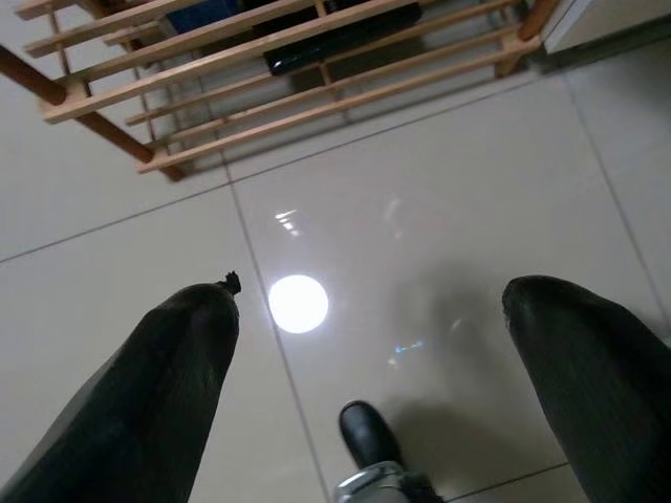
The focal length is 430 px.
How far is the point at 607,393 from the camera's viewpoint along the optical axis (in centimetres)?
6.6

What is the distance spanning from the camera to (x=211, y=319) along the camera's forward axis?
8.2 cm

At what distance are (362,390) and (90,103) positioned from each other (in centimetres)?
53.0

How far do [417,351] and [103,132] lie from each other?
1.759 feet

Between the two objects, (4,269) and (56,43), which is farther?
(4,269)

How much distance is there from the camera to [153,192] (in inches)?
28.21

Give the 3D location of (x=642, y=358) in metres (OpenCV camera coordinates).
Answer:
(0.046, 0.016, 0.064)

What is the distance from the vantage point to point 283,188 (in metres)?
0.709

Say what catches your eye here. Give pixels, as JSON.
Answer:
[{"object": "tiled floor", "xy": [419, 209]}]

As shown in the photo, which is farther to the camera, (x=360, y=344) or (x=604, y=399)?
(x=360, y=344)

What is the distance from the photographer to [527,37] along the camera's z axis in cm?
63.6

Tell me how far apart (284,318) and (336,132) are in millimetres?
316

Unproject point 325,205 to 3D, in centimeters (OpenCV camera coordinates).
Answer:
(-2.2, -7.4, 70.4)

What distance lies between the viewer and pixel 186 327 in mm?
73

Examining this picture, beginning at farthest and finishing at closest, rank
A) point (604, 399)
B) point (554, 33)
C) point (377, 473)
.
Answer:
point (554, 33) > point (377, 473) > point (604, 399)

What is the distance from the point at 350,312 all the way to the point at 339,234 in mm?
129

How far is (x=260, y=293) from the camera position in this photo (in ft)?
2.287

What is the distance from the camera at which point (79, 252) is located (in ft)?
2.354
